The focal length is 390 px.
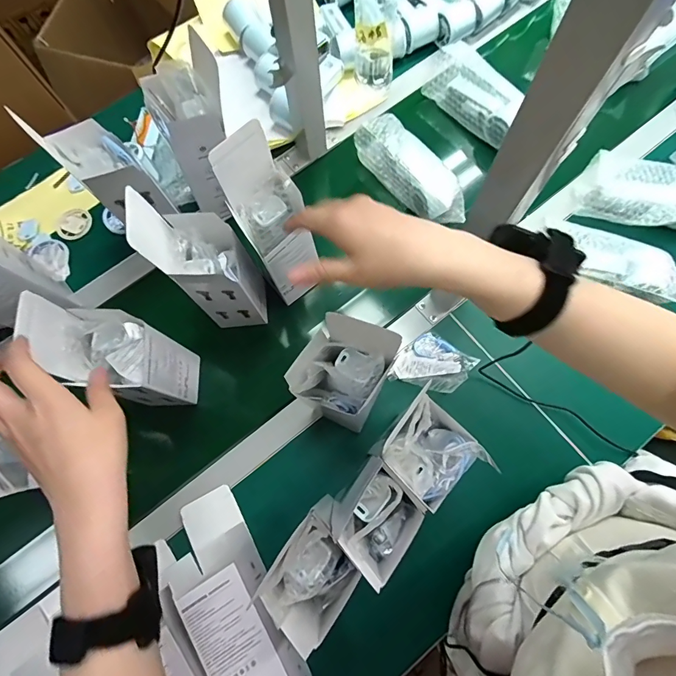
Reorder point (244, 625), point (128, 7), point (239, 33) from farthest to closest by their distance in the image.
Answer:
point (128, 7)
point (239, 33)
point (244, 625)

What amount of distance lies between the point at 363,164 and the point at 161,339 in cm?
42.4

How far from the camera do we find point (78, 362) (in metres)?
0.404

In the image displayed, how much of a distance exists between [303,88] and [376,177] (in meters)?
0.171

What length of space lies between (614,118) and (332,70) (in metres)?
0.567

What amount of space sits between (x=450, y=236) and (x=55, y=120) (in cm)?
82.0

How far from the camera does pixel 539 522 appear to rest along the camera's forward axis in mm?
384

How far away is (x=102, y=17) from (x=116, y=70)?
1.384ft

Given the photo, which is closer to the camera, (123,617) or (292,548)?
(123,617)

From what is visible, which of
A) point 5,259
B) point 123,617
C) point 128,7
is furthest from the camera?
point 128,7

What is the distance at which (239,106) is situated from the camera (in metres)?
0.694

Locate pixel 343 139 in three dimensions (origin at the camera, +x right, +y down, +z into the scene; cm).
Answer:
(1.0, -33.4, 65.9)

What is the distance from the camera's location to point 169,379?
474 mm

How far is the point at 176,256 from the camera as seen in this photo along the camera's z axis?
0.429 m

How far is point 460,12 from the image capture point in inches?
26.81

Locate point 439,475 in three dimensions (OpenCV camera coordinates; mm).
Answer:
(95, 128, 366)

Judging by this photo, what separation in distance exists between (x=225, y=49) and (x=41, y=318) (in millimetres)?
612

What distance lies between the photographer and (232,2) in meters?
0.647

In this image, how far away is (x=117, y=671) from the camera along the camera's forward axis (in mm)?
236

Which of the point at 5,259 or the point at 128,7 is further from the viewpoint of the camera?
the point at 128,7

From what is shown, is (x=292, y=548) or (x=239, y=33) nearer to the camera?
(x=292, y=548)

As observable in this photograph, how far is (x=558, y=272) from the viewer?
26.0cm

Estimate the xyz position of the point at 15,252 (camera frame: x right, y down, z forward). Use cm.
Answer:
(-41.4, -11.0, 50.2)
